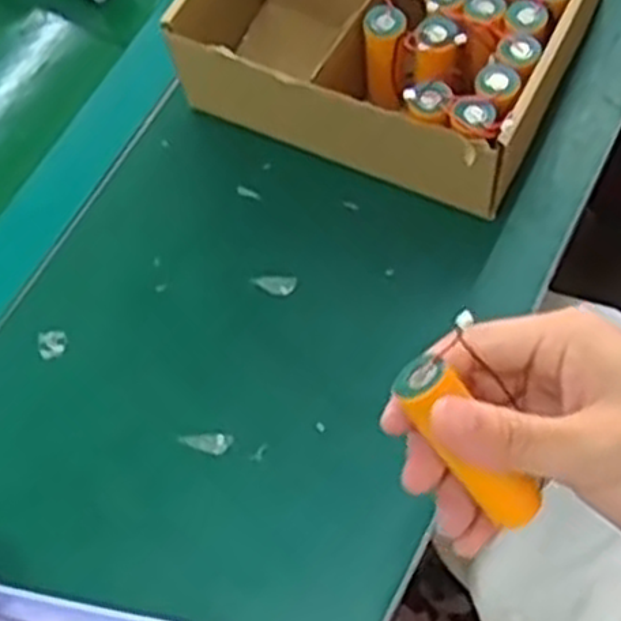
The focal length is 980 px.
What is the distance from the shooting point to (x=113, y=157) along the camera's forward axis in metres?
0.576

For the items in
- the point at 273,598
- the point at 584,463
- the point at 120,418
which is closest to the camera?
the point at 584,463

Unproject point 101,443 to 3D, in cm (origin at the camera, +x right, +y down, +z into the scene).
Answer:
(-10.4, 6.6, 49.7)

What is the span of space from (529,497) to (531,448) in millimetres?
35

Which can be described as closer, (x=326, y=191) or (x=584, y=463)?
(x=584, y=463)

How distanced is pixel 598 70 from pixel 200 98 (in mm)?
231

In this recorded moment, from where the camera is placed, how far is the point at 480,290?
0.513 metres

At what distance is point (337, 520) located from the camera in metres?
0.471

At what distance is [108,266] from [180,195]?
0.188 ft

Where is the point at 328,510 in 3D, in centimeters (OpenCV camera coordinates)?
(0.9, 9.5, 47.3)

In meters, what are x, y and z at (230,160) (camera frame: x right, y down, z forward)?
(-0.046, -0.087, 0.562)

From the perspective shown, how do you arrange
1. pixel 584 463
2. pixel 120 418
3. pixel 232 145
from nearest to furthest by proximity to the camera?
pixel 584 463 < pixel 120 418 < pixel 232 145

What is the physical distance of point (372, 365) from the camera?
49.8 centimetres

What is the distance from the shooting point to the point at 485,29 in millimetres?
488

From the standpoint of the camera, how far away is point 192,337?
513 millimetres

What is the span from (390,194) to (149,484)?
0.199 meters

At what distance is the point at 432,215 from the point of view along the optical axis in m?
0.525

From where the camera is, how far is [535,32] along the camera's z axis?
0.484 m

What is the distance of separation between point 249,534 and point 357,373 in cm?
9.4

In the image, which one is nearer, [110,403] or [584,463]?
[584,463]

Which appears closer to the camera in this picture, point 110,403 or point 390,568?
point 390,568

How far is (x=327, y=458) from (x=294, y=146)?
0.182 meters

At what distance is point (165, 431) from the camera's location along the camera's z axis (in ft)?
1.621
